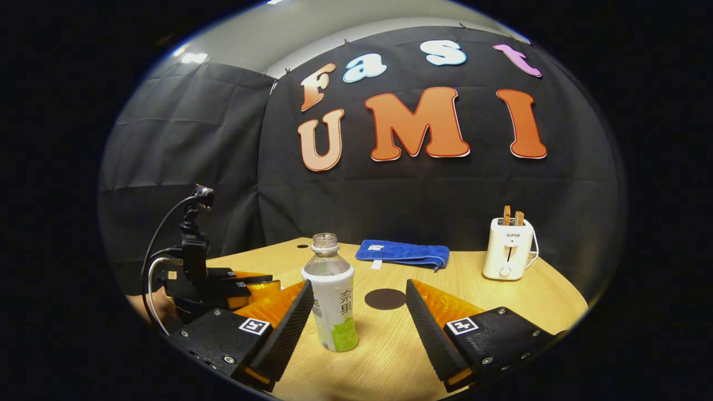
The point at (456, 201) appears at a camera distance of 50 cm.
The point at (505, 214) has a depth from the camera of 36 cm.
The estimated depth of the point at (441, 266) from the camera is 46 cm.
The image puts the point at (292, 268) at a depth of 58 cm.
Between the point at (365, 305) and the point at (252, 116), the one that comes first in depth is the point at (365, 305).
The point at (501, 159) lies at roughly 41 cm from the camera.
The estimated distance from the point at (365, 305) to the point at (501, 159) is 60 cm.
